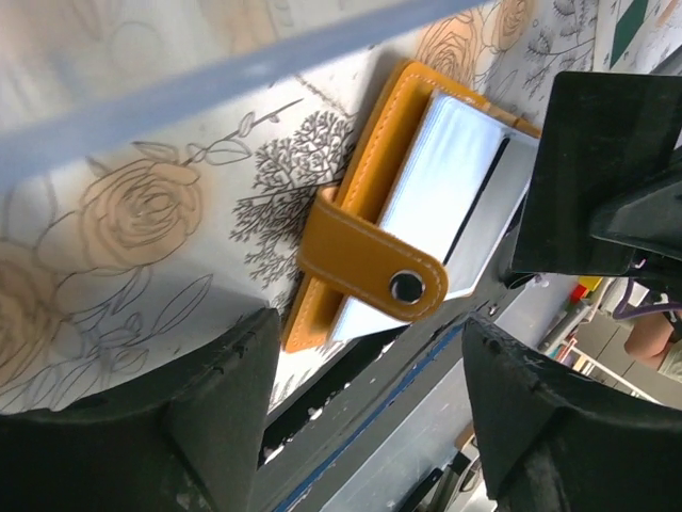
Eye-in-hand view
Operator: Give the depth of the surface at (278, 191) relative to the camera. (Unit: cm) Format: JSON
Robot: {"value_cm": 12.6}
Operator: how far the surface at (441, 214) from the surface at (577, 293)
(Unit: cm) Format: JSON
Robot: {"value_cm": 63.3}
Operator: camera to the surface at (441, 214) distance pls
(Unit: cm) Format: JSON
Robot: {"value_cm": 17.8}
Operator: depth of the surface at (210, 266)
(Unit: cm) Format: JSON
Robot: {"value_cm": 12.3}
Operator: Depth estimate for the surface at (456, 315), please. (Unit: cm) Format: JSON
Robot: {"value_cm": 30.4}
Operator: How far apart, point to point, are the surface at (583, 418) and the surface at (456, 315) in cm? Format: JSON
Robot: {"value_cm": 24.7}
